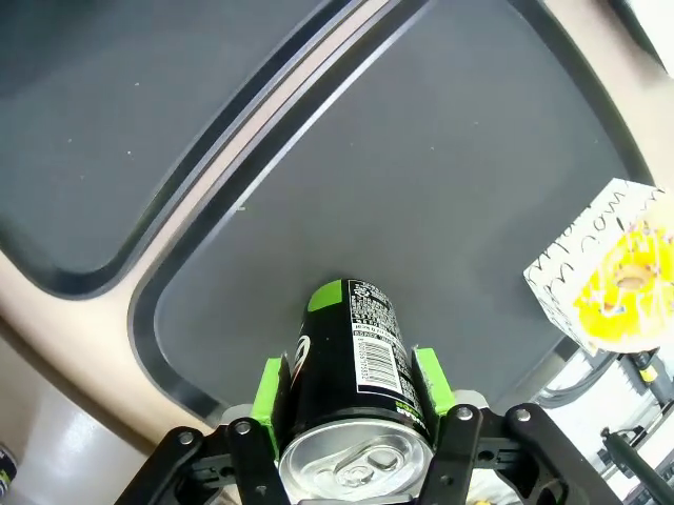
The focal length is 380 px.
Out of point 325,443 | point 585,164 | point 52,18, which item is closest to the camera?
point 325,443

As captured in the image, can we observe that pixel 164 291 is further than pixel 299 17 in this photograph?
Yes

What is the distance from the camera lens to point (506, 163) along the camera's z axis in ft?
0.68

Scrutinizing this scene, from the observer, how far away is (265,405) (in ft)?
0.36

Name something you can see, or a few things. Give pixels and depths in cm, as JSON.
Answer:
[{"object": "can", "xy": [352, 351], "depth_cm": 12.5}, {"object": "tray", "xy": [442, 189], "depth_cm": 20.7}]

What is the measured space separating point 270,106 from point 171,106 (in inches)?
2.12

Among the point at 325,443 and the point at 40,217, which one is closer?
the point at 325,443

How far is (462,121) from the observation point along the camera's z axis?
7.75 inches

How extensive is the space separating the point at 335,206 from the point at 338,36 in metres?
0.09

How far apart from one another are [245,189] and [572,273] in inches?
7.55

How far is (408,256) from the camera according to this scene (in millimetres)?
217

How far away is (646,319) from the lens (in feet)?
0.51

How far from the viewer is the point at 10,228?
183mm

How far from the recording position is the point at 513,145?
0.20 m

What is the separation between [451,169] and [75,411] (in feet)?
1.03

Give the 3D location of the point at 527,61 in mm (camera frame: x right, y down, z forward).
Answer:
(115, -118, 188)

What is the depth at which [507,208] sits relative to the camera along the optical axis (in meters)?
0.21

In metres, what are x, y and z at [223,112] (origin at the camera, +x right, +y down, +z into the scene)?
(-0.059, -0.076, 0.183)
